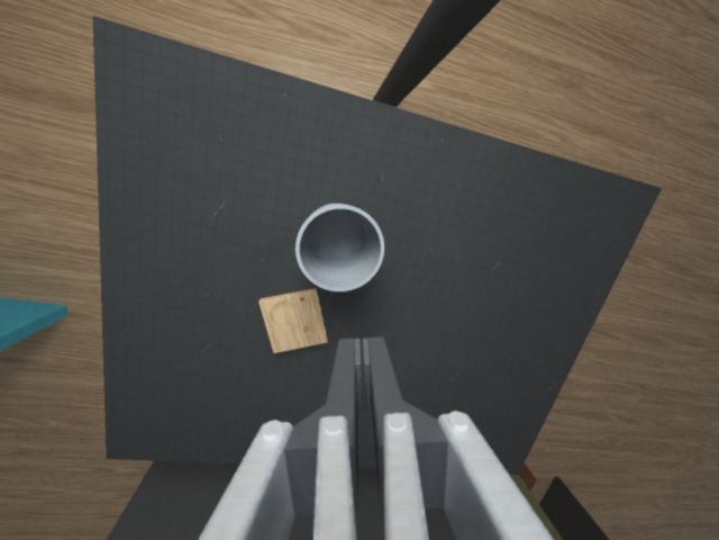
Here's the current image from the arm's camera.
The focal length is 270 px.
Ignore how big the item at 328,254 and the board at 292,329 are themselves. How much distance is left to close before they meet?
roughly 4.4 cm
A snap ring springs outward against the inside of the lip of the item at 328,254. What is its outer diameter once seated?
roughly 8.7 cm
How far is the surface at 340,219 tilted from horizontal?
roughly 0 deg
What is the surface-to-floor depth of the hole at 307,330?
roughly 0.5 cm
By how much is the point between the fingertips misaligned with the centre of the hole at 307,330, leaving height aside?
roughly 14.8 cm
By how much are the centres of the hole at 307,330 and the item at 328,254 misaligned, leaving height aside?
roughly 15.2 cm
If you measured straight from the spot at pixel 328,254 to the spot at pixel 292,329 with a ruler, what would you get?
roughly 12.5 cm
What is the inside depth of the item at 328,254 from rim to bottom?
roughly 9.9 cm
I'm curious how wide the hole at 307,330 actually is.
roughly 1.4 cm
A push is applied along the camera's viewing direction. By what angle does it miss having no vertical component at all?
roughly 71 deg
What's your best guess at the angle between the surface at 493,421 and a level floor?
roughly 0 deg
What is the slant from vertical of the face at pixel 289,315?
roughly 89 deg
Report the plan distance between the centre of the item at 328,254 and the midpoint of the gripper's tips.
roughly 0.5 cm
